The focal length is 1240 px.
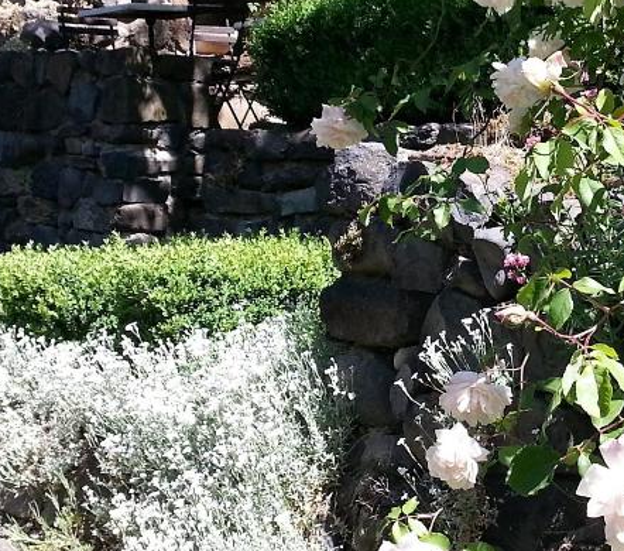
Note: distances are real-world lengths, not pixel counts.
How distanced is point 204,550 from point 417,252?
0.98 metres

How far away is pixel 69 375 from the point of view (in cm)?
432

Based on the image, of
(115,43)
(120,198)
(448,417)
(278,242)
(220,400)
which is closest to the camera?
(448,417)

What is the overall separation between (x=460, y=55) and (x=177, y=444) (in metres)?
2.39

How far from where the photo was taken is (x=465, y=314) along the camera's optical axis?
3.33 meters

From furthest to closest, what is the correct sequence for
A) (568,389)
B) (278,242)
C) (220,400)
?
(278,242) → (220,400) → (568,389)

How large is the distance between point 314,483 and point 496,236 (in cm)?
93

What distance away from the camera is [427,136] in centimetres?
511

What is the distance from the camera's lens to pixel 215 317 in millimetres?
4832

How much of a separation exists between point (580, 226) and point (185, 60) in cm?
524

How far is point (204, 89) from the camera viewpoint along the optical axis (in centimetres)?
775

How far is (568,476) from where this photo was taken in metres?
3.04

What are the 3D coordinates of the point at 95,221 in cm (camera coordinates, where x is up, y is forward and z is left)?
(34, 784, 134)

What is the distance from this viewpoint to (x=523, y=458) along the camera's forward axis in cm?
203

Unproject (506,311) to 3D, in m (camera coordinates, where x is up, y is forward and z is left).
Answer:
(-0.07, 2.26, -0.35)

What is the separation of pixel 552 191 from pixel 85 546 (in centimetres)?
211

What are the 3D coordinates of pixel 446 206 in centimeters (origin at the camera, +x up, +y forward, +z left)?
(15, 280, -30)

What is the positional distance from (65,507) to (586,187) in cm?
237

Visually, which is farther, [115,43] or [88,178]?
[115,43]

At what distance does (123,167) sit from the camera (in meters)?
7.65

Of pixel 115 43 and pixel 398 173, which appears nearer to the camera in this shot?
pixel 398 173

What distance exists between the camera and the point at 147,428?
386cm

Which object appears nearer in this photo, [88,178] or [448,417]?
[448,417]
